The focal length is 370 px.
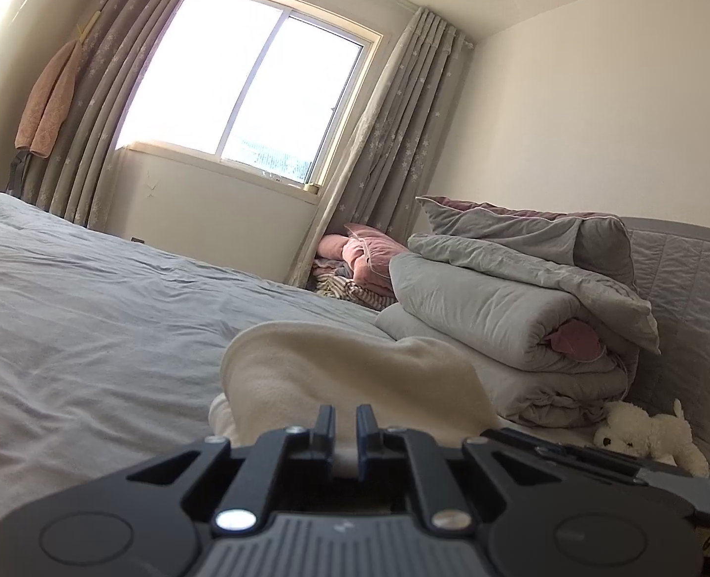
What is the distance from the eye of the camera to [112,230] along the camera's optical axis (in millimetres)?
1888

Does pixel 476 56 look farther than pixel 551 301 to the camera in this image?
Yes

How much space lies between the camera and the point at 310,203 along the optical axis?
2299mm

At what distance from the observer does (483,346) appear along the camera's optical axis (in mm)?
674

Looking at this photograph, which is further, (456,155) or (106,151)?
(456,155)

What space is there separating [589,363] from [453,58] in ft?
8.432

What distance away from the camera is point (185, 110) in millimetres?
1990

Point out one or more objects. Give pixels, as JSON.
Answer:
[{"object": "white plush dog", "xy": [654, 437]}]

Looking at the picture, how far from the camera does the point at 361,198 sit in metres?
2.299

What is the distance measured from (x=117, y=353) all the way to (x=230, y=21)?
2.627 m

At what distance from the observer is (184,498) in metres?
0.058

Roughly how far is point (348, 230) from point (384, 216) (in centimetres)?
34.9

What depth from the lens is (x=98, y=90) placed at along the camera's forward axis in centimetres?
154.1

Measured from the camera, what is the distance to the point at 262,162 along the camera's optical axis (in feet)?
7.515

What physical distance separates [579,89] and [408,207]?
4.554 ft

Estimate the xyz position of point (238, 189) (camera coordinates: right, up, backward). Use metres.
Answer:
(-0.704, 0.622, -2.137)

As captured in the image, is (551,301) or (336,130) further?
(336,130)

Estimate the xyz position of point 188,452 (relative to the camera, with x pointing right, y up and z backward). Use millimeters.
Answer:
(-42, -40, -78)
